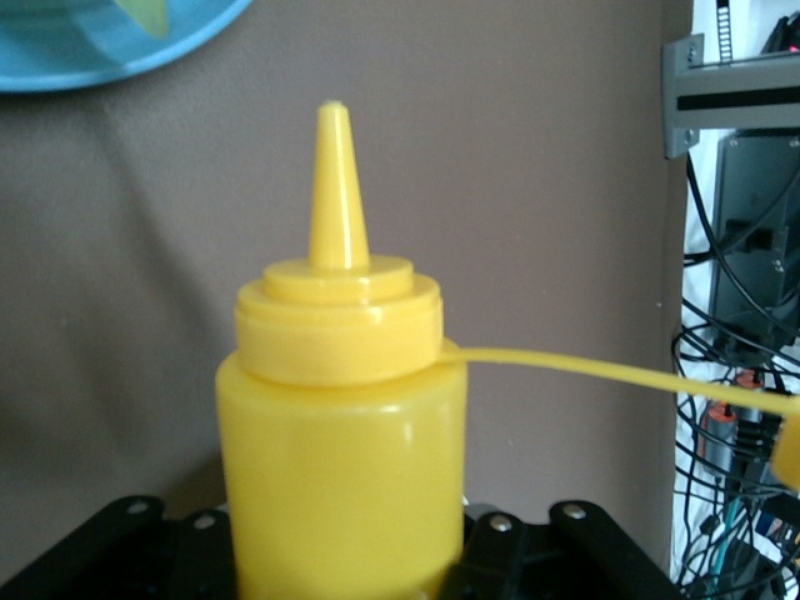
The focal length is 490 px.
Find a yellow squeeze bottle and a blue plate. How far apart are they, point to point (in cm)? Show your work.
Yellow squeeze bottle: at (340, 403), depth ~ 8.1 cm
Blue plate: at (59, 44), depth ~ 13.2 cm
Gap in the image plane ~ 12.1 cm
Depth gap = 13.2 - 8.1 = 5.1 cm
Total distance = sqrt(gap in the image plane**2 + depth gap**2) = sqrt(12.1**2 + 5.1**2) = 13.1 cm
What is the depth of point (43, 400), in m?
0.163
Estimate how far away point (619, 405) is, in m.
0.432
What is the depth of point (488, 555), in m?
0.101
